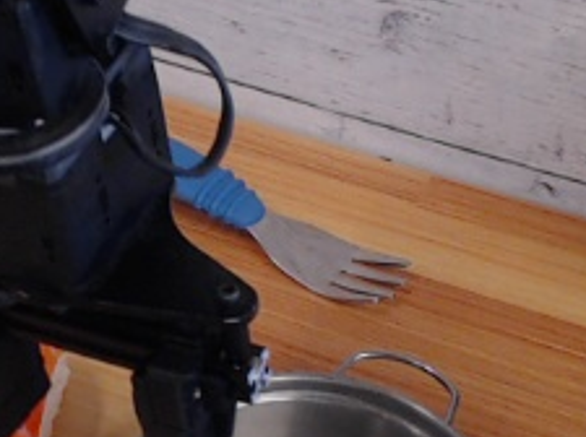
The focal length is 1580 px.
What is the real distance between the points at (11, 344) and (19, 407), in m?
0.02
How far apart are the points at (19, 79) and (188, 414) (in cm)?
8.9
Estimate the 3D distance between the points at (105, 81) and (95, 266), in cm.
4.2
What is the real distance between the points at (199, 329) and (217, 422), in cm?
4.6
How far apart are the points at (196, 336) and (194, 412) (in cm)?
1.9
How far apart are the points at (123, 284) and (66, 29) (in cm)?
6.2
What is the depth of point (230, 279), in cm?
35.2
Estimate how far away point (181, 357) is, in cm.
35.8
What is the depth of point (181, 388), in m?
0.36
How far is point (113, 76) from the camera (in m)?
0.34
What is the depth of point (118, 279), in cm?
35.8
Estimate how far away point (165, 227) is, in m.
0.37
